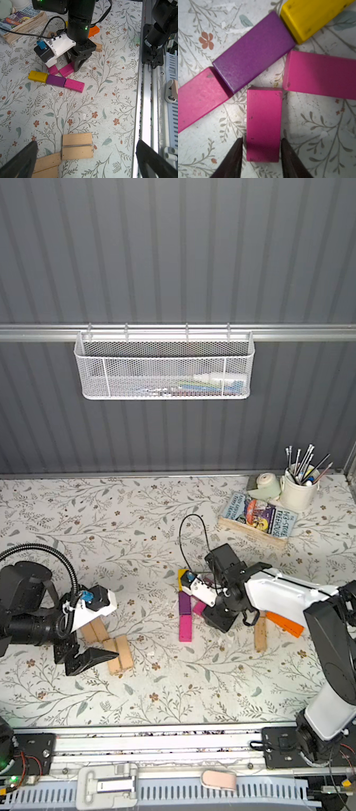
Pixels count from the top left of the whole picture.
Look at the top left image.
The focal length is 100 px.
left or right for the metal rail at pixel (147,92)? right
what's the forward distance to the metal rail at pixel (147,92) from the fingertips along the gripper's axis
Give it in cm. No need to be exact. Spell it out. twenty-two centimetres
